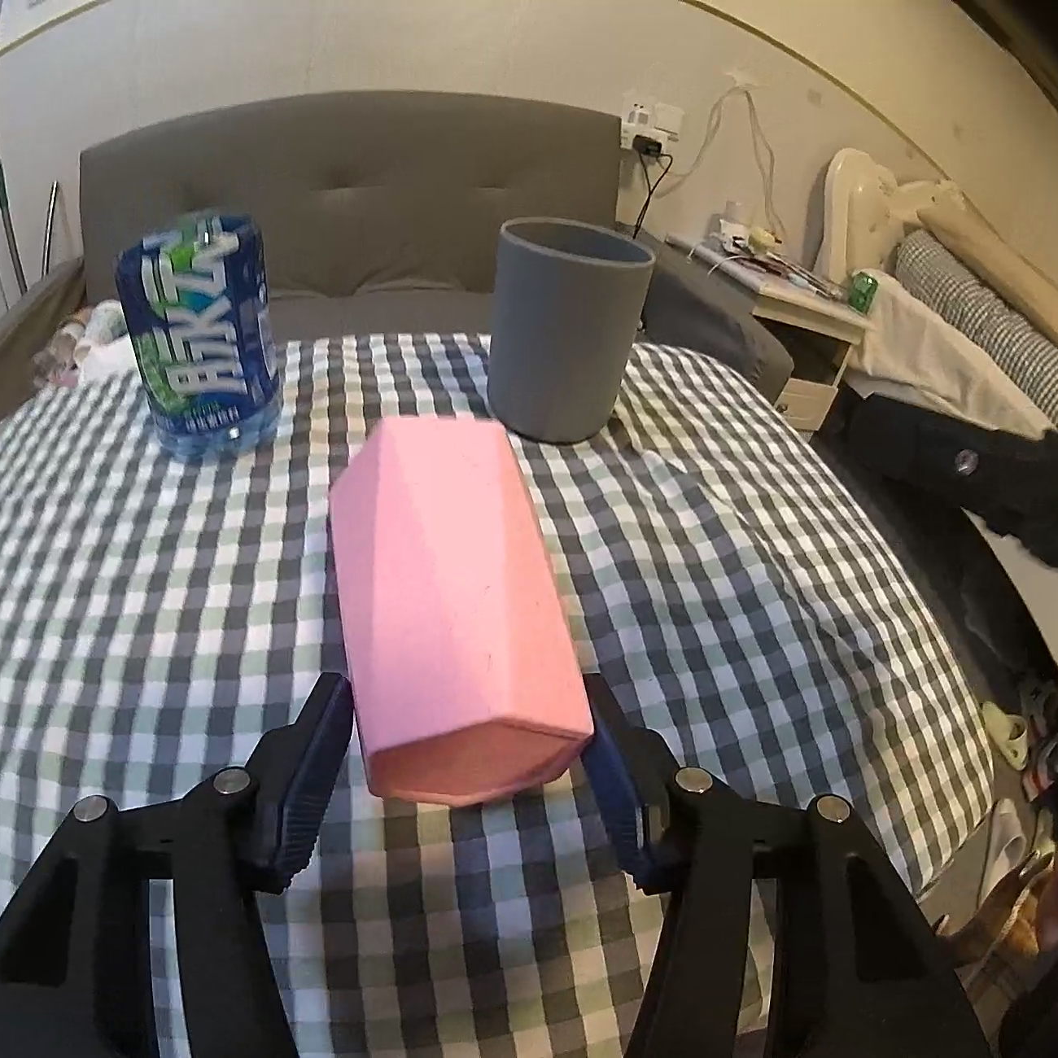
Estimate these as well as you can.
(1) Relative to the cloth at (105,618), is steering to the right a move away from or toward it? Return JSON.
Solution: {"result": "away from"}
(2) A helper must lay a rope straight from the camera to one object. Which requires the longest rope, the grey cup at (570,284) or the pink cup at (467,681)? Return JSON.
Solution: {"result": "the grey cup"}
